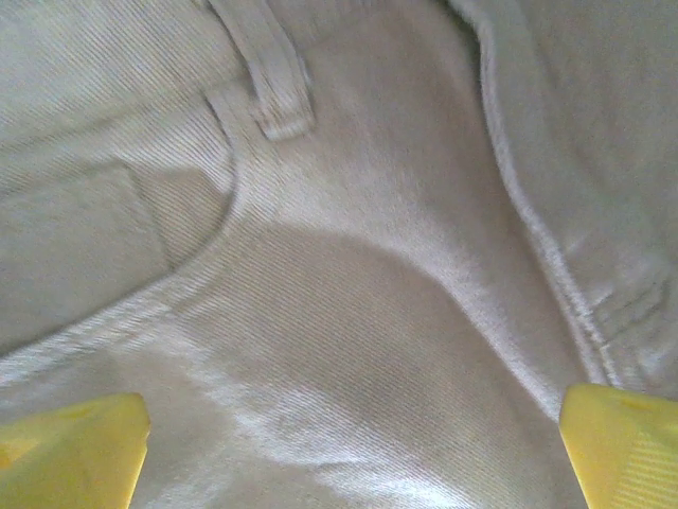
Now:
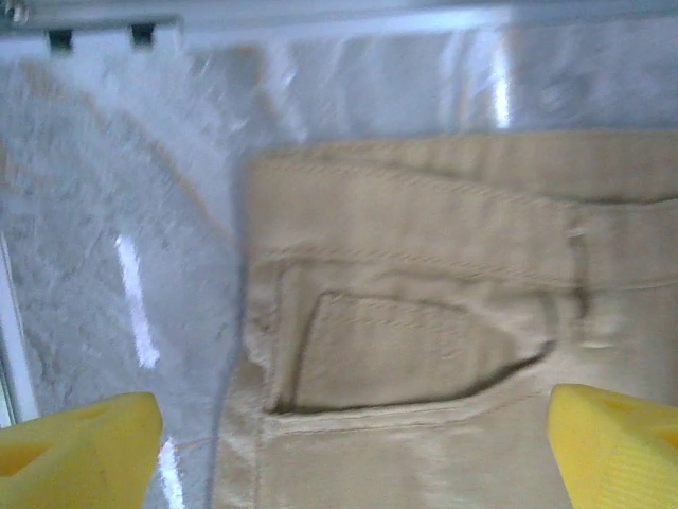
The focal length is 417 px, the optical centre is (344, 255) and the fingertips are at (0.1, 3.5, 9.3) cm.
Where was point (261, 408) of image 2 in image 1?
out of view
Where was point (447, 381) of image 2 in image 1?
[154, 257]
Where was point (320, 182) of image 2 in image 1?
out of view
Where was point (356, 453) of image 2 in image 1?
[101, 378]
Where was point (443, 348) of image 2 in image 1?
[124, 221]
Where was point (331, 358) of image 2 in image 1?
out of view
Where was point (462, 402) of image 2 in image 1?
[176, 275]
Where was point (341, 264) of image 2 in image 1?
out of view
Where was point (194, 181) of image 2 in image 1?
out of view
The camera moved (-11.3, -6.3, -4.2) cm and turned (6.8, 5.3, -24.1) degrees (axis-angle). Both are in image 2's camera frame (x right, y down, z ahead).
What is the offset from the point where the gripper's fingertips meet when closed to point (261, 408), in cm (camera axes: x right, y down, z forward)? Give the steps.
Same point in image 1: out of view, so can't triangulate
Depth by eye: about 15.9 cm
Right of the camera = (x - centre x) * depth / focal length = (261 - 344) * 15.9 / 417 = -3.2 cm
Down from the camera = (y - centre y) * depth / focal length = (408 - 255) * 15.9 / 417 = 5.8 cm
From the fingertips = (right, down, depth) - fingertips = (-3.2, 5.8, 15.9) - (0.1, 3.5, 9.3) = (-3.3, 2.3, 6.6) cm
Would the fingertips close on that exact spot? no
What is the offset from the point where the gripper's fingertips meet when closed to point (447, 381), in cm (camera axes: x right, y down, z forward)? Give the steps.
Same point in image 1: (154, 257)
Lens distortion: small
Corrected for the turn = (154, 257) rotated by (-6.8, -5.3, 24.1) degrees = (113, 217)
Disparity in x = 113 - 447 = -334 px
Pixels from centre = 113 - 344 = -231 px
Depth = (focal length * move right - pixels from centre * move ahead) / disparity = (417 * (-11.3) - (-231) * (-4.2)) / (-334) = (-4712.1 - 970.2) / (-334) = -5682.3 / (-334) = 17.0 cm
Right of the camera = (x - centre x) * depth / focal length = (447 - 344) * 17.0 / 417 = 4.2 cm
Down from the camera = (y - centre y) * depth / focal length = (381 - 255) * 17.0 / 417 = 5.1 cm
From the fingertips = (right, down, depth) - fingertips = (4.2, 5.1, 17.0) - (0.1, 3.5, 9.3) = (4.1, 1.6, 7.7) cm
Would the fingertips close on that exact spot? no
